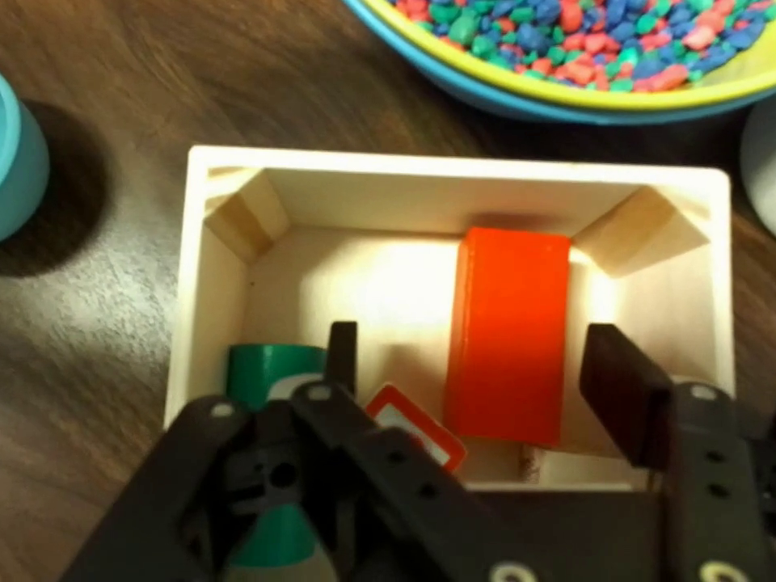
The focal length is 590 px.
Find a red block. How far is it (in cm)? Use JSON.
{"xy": [512, 331], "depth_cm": 16.9}
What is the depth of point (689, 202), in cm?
14.5
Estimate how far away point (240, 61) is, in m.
0.216
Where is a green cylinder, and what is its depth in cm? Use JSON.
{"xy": [273, 368], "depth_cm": 16.5}
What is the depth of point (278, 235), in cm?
19.9
